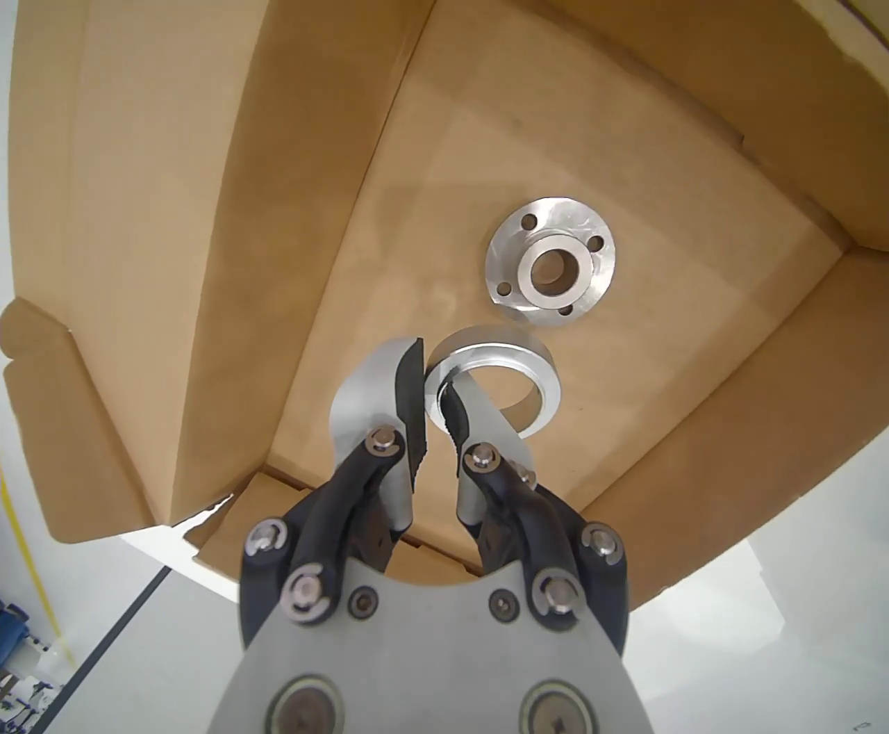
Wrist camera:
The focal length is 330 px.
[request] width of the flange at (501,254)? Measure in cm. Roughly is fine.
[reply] 6
